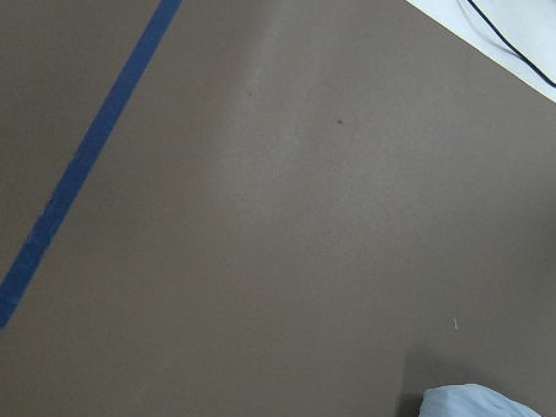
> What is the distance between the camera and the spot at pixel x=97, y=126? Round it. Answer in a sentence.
The distance between the lens and the spot at pixel x=97, y=126 is 0.29 meters.
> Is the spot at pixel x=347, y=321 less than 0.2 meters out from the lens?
No.
